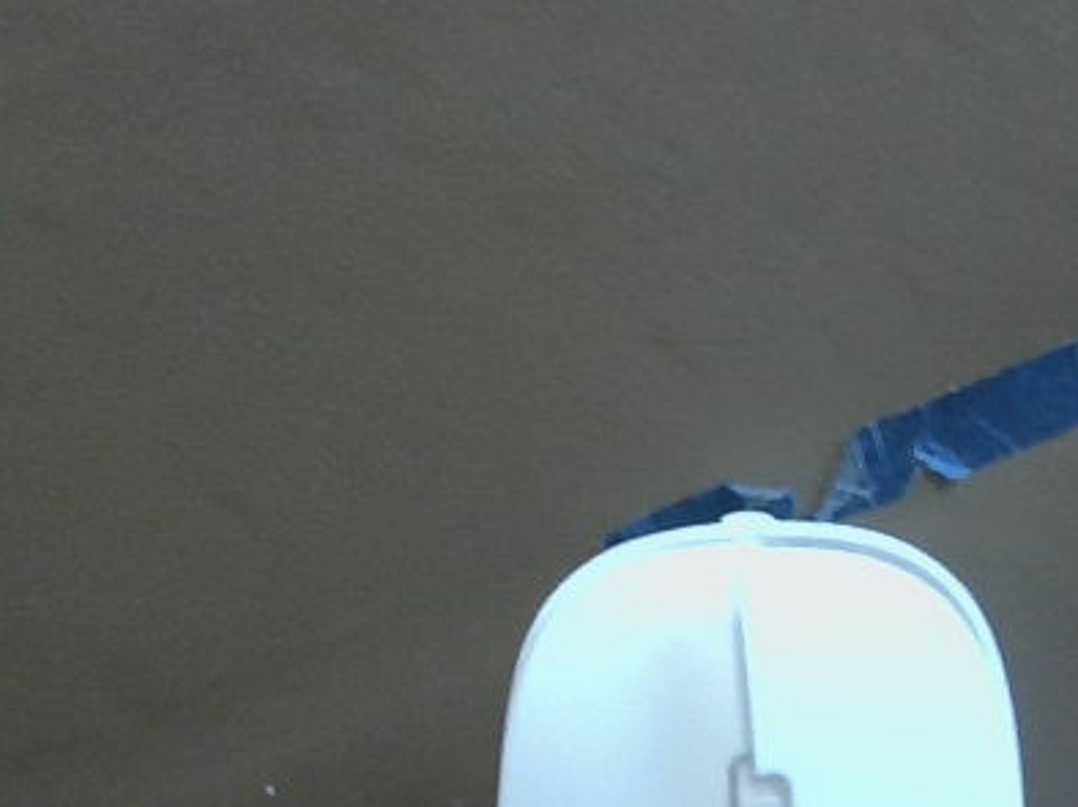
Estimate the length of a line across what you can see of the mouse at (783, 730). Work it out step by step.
Real span ≈ 5.2 cm
Endpoints: (504, 730), (1013, 730)
Apparent span = 1013 - 504 = 509 px
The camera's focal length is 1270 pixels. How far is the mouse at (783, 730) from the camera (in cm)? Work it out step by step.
Distance = focal length * real span / apparent span = 1270 * 5.2 / 509 = 13.0 cm
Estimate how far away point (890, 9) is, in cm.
14.2
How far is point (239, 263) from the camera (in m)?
0.145
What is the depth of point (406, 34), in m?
0.141
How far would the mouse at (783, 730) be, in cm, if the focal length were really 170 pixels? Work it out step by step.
Distance = focal length * real span / apparent span = 170 * 5.2 / 509 = 1.7 cm
